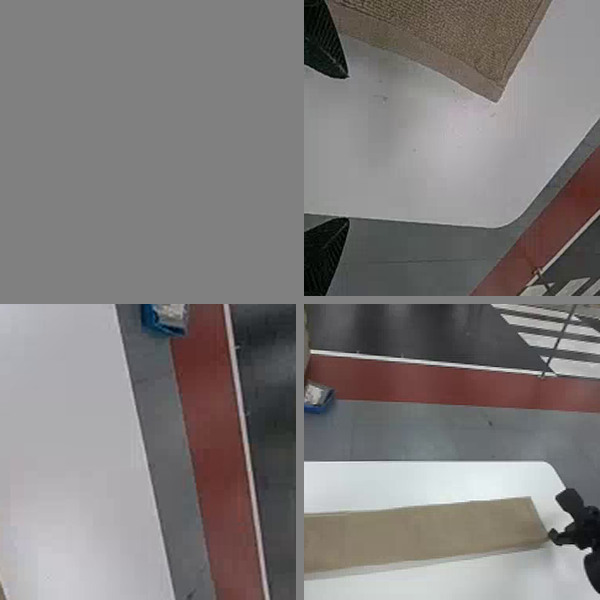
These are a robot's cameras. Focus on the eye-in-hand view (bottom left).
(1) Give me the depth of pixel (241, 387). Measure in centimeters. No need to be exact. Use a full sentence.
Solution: The distance from the camera to pixel (241, 387) is 296 cm.
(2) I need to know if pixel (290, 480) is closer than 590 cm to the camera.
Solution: Yes.
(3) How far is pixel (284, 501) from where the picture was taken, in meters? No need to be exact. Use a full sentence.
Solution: In camera coordinates, pixel (284, 501) has a depth of 3.86 m.
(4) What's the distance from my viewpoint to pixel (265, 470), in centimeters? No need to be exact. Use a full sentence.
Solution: Looking through the camera, pixel (265, 470) is about 338 cm away.
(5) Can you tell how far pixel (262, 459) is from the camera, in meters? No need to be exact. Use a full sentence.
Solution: The distance from the camera to pixel (262, 459) is 3.33 m.
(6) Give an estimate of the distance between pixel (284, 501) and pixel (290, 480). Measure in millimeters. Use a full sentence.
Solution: The 3D distance between pixel (284, 501) and pixel (290, 480) comes to 285 mm.
